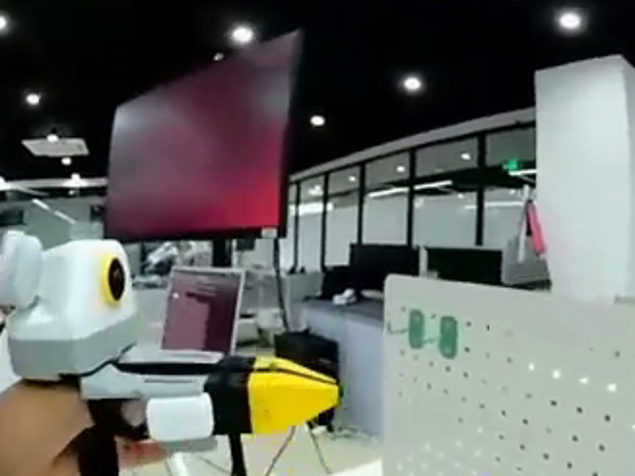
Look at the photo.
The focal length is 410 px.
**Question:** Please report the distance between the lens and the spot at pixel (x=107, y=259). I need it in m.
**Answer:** 0.19

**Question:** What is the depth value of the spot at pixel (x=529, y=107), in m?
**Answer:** 3.39

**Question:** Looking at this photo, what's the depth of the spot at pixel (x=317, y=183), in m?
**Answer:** 6.38

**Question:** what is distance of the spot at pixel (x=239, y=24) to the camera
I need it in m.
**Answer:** 3.08

